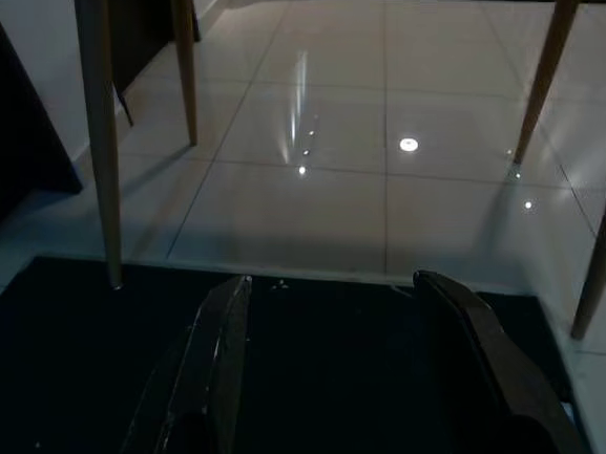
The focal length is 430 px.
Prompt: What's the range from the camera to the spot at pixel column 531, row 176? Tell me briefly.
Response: Roughly 1.25 metres from the viewpoint.

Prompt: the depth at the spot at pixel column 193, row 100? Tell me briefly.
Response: Somewhere near 1.22 metres.

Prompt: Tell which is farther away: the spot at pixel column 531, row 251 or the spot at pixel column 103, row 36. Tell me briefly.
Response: The spot at pixel column 531, row 251 is further.

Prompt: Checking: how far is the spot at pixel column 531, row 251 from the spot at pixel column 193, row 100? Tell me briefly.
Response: Straight line: 1.00 metres.

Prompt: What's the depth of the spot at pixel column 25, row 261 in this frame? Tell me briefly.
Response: Its depth is about 1.03 metres.

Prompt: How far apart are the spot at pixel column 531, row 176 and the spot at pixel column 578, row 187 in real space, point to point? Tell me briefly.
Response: Approximately 0.13 metres.

